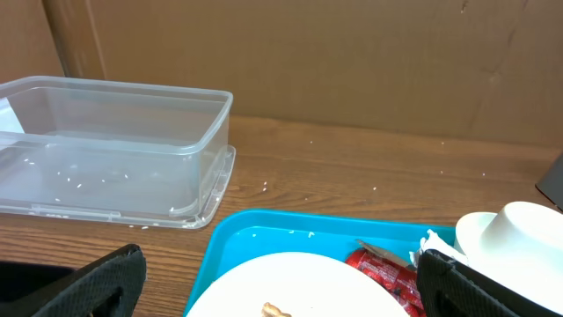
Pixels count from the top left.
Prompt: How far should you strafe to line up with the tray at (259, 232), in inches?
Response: left: 1.0 inches

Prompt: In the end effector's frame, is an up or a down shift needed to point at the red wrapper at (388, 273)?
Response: down

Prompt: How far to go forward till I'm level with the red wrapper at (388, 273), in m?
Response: 0.129 meters

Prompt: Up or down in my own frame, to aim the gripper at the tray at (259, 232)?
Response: down

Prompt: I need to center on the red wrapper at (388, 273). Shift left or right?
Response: right

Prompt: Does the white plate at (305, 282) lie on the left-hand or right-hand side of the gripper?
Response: right

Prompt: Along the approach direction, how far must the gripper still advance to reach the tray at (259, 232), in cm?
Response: 18.7 centimeters

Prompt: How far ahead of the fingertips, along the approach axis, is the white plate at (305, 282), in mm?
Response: 114 millimeters

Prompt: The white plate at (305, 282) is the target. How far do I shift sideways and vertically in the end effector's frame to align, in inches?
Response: right: 0.9 inches, then down: 5.7 inches

